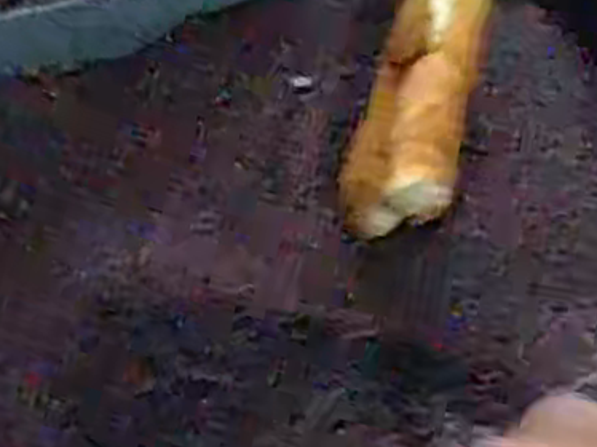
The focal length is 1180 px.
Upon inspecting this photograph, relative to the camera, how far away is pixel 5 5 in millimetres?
693

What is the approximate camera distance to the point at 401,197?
55.2 cm

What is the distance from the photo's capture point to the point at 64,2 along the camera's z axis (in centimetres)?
70.6

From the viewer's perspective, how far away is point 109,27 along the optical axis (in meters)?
0.708

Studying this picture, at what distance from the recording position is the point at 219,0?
0.725 metres

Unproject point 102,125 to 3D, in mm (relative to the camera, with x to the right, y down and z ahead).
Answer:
(-110, -55, 682)

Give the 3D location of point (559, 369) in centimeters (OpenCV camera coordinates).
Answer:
(13.1, 7.3, 58.2)

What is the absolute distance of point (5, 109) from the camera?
671mm

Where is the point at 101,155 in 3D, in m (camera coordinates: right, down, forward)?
(-0.109, -0.038, 0.671)

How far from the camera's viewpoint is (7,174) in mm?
654

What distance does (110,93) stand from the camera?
0.695 m

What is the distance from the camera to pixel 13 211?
64.6cm
